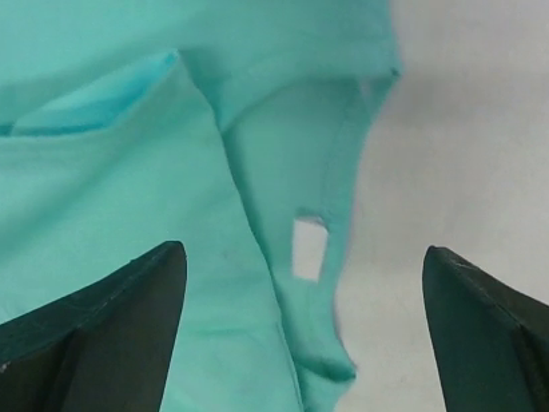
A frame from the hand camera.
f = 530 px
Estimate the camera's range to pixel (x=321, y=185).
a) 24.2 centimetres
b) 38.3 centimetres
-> a) 24.2 centimetres
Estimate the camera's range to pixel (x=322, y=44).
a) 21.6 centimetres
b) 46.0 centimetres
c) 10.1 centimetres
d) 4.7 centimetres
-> a) 21.6 centimetres
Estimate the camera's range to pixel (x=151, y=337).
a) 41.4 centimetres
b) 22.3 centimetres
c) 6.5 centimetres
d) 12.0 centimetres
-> d) 12.0 centimetres
